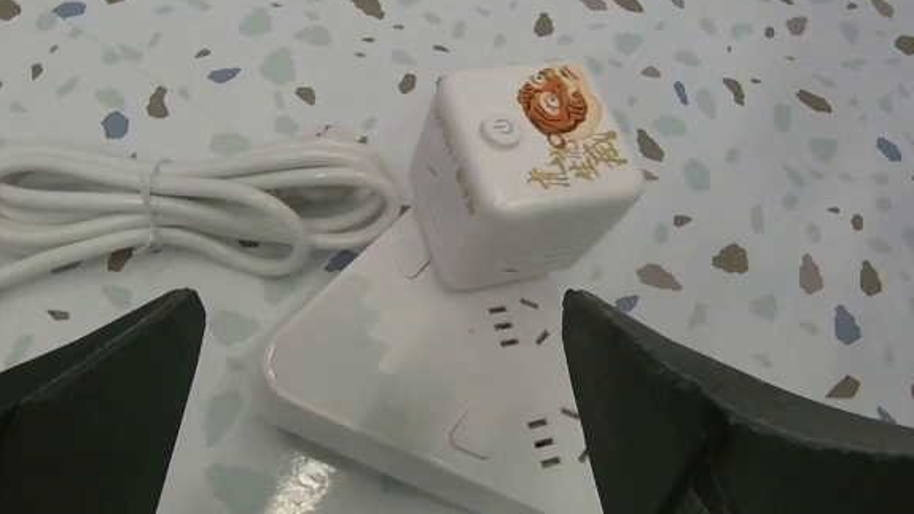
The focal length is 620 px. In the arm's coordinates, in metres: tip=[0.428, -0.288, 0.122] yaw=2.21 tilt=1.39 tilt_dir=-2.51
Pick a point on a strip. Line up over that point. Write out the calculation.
Strip: pixel (421, 387)
Spot straight below the gripper: (373, 375)
Gap right in the image: about 0.015 m
Gap up in the image: about -0.003 m
Image right, in the arm's axes = (cos(yaw), sin(yaw)) = (cos(2.21), sin(2.21)) = (-0.597, 0.803)
Image up, in the arm's axes = (-sin(yaw), cos(yaw)) = (-0.803, -0.597)
Move = gap right * image right + gap up * image up = 0.015 * (-0.597, 0.803) + (-0.003) * (-0.803, -0.597) = (-0.007, 0.014) m
Target = tip + move = (0.428, -0.288) + (-0.007, 0.014) = (0.421, -0.274) m
Distance to move = sqrt((-0.007)^2 + 0.014^2) = 0.016 m
Already lined up (within 0.02 m)? 0.016 < 0.02, so yes
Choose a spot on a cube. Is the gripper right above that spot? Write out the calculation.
Cube: pixel (526, 172)
Spot straight below the gripper: (373, 375)
Gap right in the image: about 0.042 m
Gap up in the image: about 0.045 m
Image right, in the arm's axes = (cos(yaw), sin(yaw)) = (cos(2.21), sin(2.21)) = (-0.597, 0.803)
Image up, in the arm's axes = (-sin(yaw), cos(yaw)) = (-0.803, -0.597)
Move = gap right * image right + gap up * image up = 0.042 * (-0.597, 0.803) + 0.045 * (-0.803, -0.597) = (-0.061, 0.007) m
Target = tip + move = (0.428, -0.288) + (-0.061, 0.007) = (0.367, -0.281) m
Distance to move = sqrt((-0.061)^2 + 0.007^2) = 0.061 m
Lined up (within 0.02 m)? 0.061 >= 0.02, so no
